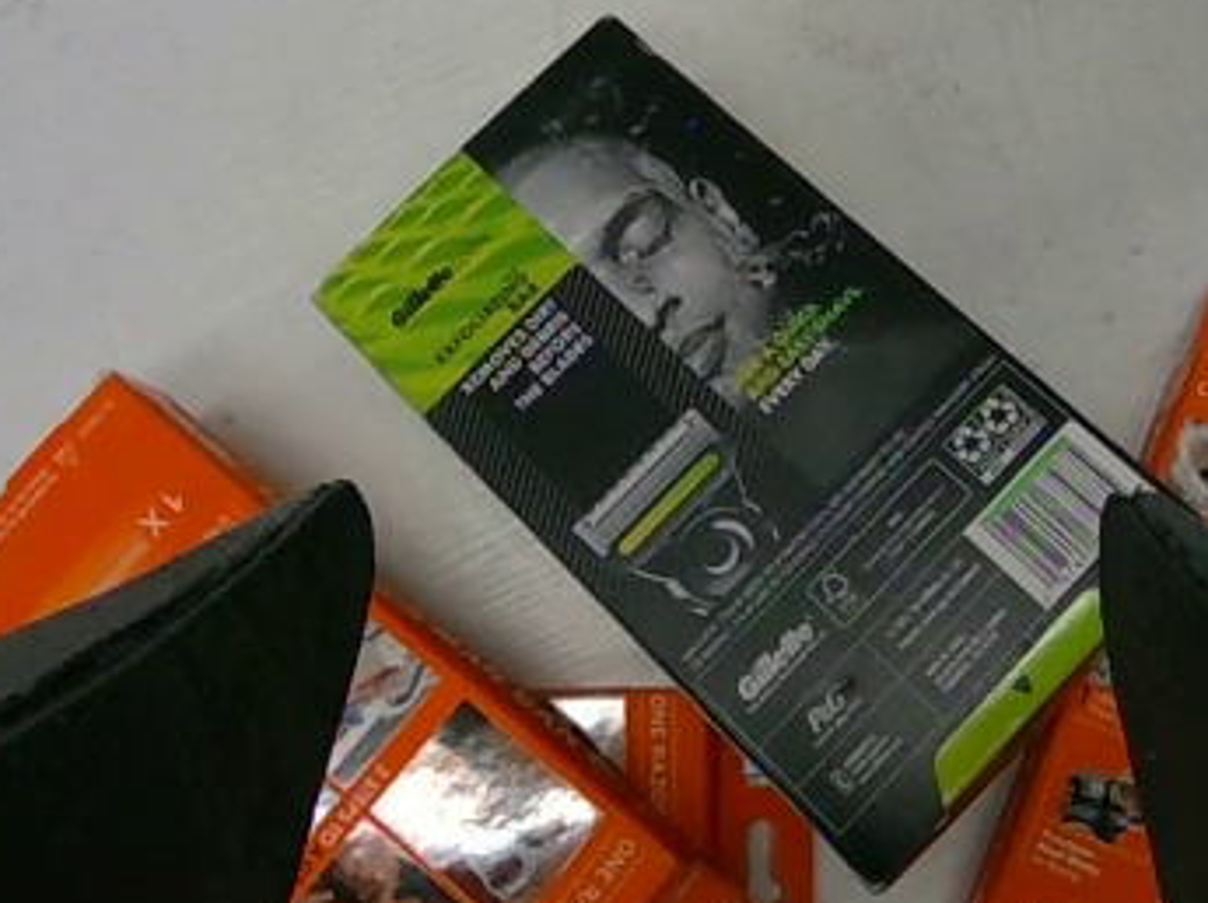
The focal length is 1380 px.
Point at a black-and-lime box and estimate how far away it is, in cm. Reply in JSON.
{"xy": [828, 498], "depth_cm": 28.1}
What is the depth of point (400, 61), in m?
0.382
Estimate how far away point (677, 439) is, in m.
0.290
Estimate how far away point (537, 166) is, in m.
0.314
